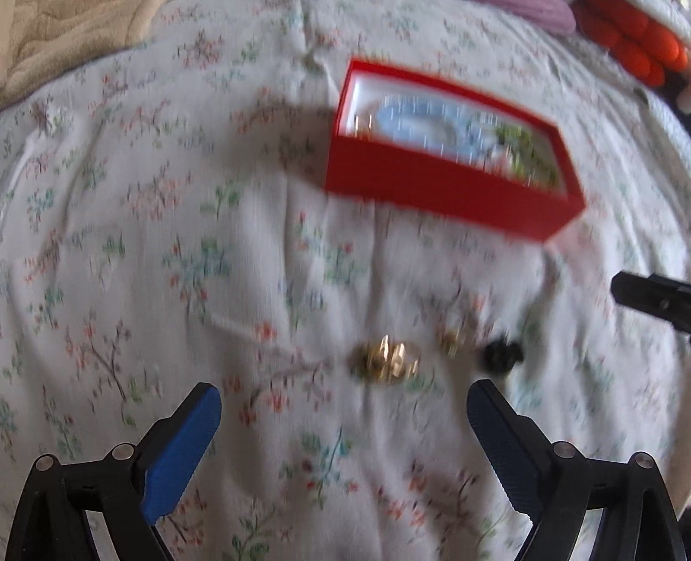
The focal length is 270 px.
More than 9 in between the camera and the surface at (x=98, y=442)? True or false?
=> False.
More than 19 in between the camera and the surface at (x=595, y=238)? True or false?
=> False.
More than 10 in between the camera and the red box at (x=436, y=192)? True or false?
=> False.
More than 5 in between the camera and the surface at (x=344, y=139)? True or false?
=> True.
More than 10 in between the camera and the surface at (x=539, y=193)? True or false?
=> False.
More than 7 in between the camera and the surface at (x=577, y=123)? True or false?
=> True.
